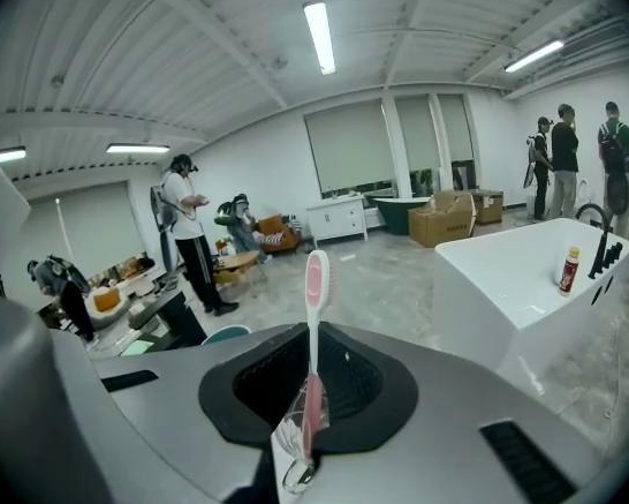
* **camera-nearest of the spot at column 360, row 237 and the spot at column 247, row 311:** spot at column 247, row 311
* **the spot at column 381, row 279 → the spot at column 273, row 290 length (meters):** 1.27
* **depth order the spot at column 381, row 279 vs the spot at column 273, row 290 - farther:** spot at column 273, row 290
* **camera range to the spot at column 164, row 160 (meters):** 3.26
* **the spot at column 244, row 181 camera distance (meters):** 3.38
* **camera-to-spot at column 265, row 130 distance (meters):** 2.95
